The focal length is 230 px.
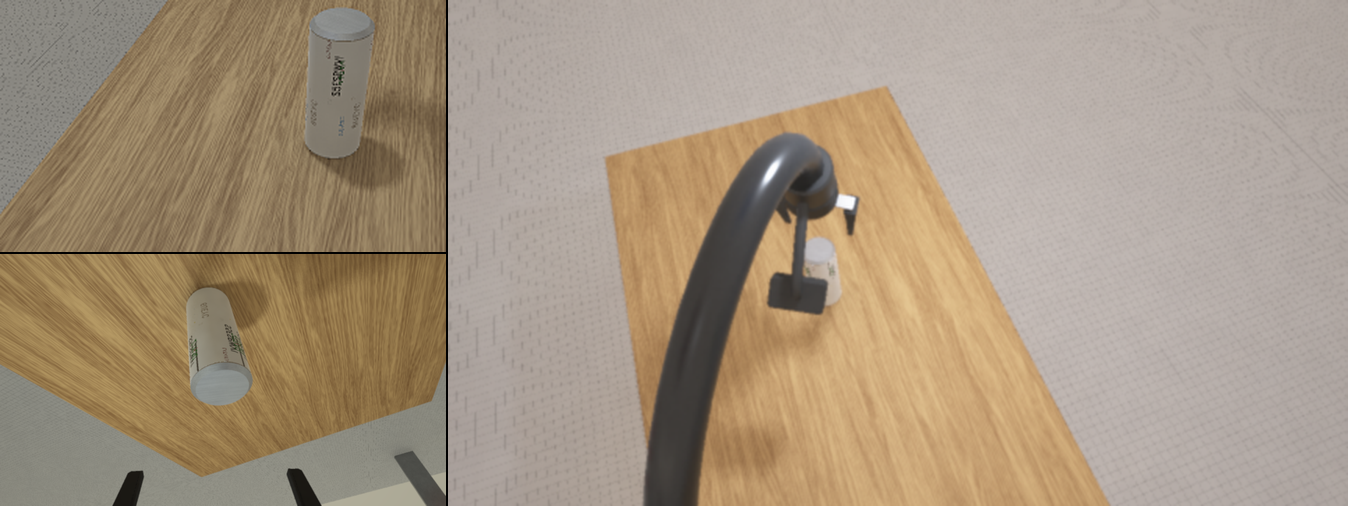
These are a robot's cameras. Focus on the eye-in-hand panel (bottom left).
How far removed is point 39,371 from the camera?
12.76 inches

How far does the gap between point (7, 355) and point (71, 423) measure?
138.9 centimetres

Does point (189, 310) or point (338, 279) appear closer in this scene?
point (189, 310)

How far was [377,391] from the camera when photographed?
472mm

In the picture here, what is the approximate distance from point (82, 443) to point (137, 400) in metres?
1.571

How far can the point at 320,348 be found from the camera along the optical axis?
1.192ft

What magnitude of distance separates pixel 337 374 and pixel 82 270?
0.400 metres

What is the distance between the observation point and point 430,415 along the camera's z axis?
2.059m

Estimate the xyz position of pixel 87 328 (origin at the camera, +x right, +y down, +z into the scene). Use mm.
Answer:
(-166, -63, 287)

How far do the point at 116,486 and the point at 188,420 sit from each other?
225.5 cm

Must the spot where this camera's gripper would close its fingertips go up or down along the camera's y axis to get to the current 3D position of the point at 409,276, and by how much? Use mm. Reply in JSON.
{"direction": "up", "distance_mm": 183}

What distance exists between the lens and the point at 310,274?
0.274 m

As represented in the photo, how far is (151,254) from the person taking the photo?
236mm

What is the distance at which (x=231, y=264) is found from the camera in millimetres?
254

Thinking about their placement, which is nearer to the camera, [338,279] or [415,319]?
[338,279]

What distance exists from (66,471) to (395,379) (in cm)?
229.3

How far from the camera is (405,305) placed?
326mm

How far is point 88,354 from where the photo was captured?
31.5 centimetres

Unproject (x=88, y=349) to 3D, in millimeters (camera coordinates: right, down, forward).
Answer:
(-177, -40, 309)

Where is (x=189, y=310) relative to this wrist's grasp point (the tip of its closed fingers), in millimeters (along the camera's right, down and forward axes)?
(-33, -129, 118)

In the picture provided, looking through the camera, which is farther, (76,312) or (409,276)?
(409,276)

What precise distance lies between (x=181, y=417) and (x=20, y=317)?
0.275 metres

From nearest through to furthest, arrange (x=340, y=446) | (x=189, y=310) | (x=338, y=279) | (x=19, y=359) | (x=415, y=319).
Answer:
1. (x=189, y=310)
2. (x=338, y=279)
3. (x=19, y=359)
4. (x=415, y=319)
5. (x=340, y=446)

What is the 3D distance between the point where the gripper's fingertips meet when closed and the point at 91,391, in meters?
0.307

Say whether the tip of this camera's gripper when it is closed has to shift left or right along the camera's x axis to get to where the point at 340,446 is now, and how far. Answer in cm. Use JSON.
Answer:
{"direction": "right", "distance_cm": 114.2}

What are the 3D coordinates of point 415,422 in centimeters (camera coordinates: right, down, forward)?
(173.8, 38.2, 211.8)

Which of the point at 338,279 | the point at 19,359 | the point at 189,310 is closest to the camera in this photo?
the point at 189,310
